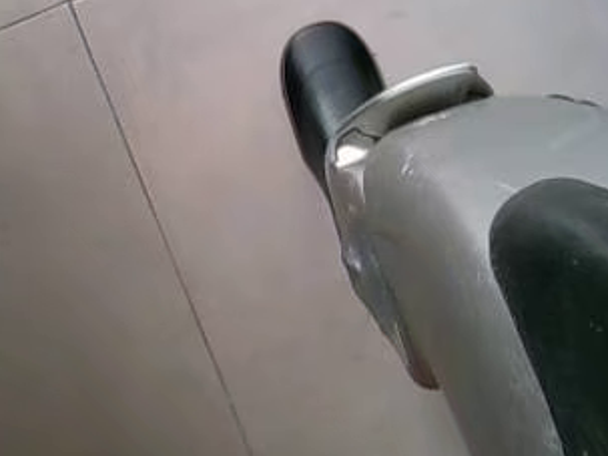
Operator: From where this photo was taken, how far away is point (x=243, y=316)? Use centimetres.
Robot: 66.7 cm
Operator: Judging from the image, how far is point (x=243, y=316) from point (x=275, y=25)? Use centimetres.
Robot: 23.3 cm
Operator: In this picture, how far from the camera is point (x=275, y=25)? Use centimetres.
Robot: 61.3 cm
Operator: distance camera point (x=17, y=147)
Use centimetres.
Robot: 63.1 cm
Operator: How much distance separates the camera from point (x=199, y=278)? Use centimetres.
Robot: 65.9 cm
